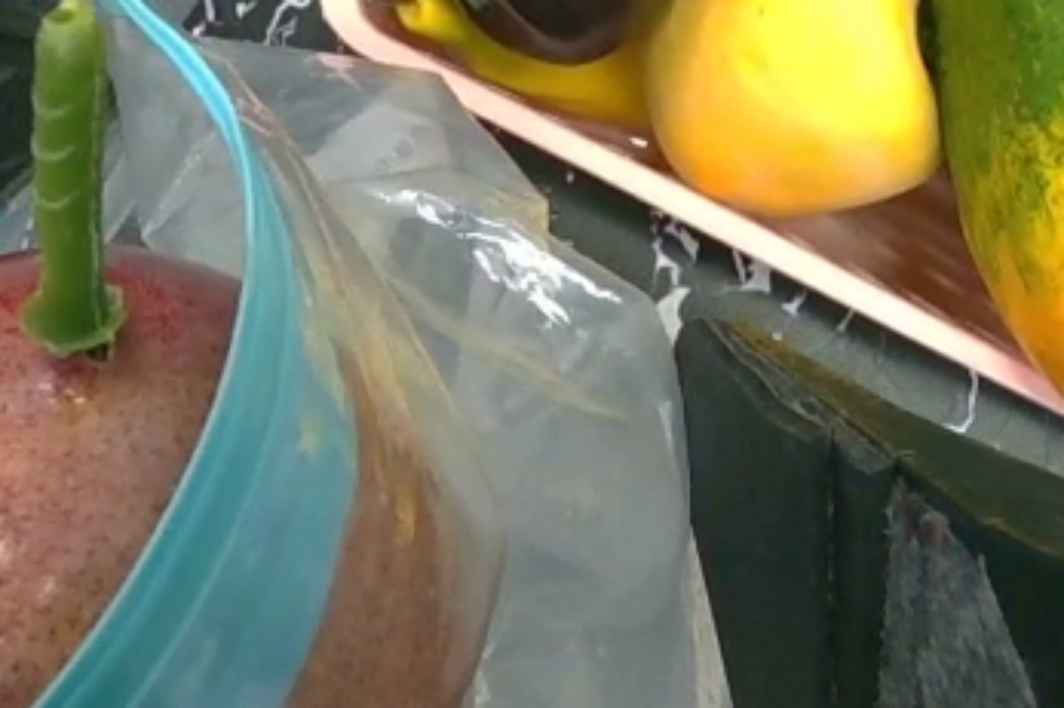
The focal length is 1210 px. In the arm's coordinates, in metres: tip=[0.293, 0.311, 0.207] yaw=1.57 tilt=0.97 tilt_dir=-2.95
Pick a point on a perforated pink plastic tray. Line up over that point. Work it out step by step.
Perforated pink plastic tray: pixel (924, 262)
Where the gripper would land: (326, 340)
Offset right in the image ~ 0.099 m
Offset up in the image ~ 0.012 m
Image right, in the arm's axes = (cos(yaw), sin(yaw)) = (cos(1.57), sin(1.57)) = (0.001, 1.000)
Image up, in the arm's axes = (-sin(yaw), cos(yaw)) = (-1.000, 0.001)
Move = offset right * image right + offset up * image up = 0.099 * (0.001, 1.000) + 0.012 * (-1.000, 0.001) = (-0.012, 0.099) m
Goal = tip + move = (0.293, 0.311) + (-0.012, 0.099) = (0.281, 0.410) m
Distance to move = sqrt((-0.012)**2 + 0.099**2) = 0.100 m
Lined up already (within 0.02 m)? 0.100 >= 0.02, so no
